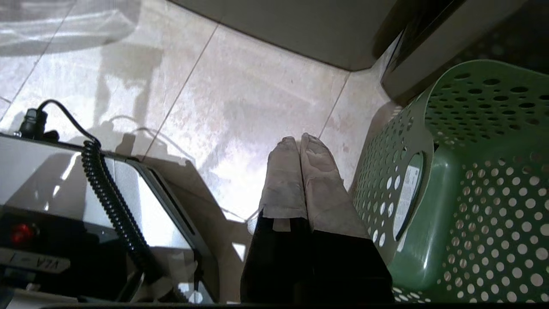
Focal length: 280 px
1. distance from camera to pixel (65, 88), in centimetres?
Looks like 64.6 centimetres.
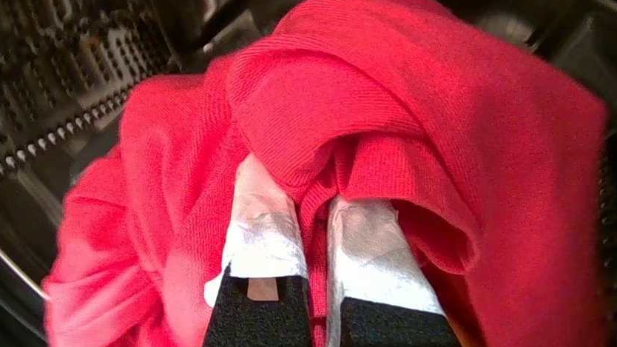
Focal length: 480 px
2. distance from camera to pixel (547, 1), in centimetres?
Looks like 47.8 centimetres.
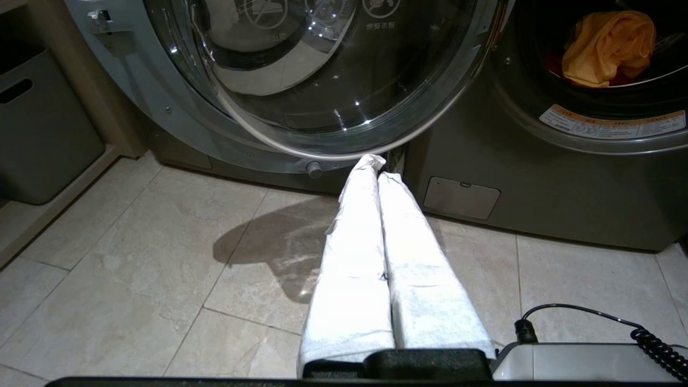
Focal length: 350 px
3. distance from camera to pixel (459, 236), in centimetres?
Looks like 90.1 centimetres.
